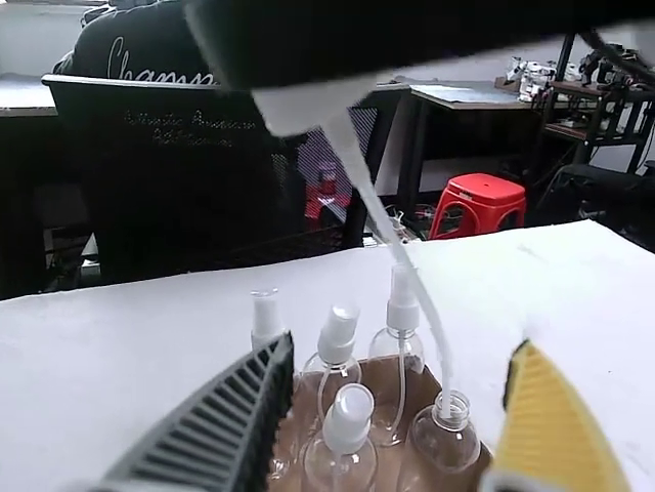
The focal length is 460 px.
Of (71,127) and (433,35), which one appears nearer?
(433,35)

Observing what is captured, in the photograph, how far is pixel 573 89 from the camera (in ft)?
5.971

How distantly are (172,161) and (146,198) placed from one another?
72 millimetres

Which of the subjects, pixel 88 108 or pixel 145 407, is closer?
pixel 145 407

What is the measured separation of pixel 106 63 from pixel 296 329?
0.670 metres

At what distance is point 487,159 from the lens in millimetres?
2343

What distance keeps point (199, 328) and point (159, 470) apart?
416mm

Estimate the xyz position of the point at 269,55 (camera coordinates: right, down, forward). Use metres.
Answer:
(-0.008, -0.026, 0.064)

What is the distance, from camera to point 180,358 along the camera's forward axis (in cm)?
43.8

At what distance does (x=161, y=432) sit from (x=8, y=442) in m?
0.355

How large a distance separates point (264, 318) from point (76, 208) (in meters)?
1.795

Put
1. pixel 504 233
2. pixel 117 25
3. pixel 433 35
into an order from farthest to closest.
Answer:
1. pixel 117 25
2. pixel 504 233
3. pixel 433 35

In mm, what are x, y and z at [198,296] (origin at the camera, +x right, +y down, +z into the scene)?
(-150, 57, 528)

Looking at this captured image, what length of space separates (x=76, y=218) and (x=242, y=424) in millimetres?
1980

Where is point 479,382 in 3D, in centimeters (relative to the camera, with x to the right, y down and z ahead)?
(14.1, 12.7, 43.3)

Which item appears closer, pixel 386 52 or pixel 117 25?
pixel 386 52

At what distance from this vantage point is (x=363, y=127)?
70.1cm

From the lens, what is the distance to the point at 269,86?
0.066 m

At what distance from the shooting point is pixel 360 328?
0.493 metres

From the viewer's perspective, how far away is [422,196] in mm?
2365

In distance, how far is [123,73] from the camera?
2.776 feet

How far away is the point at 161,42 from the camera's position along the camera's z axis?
2.794ft

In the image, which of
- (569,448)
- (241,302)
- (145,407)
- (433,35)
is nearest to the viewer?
(433,35)
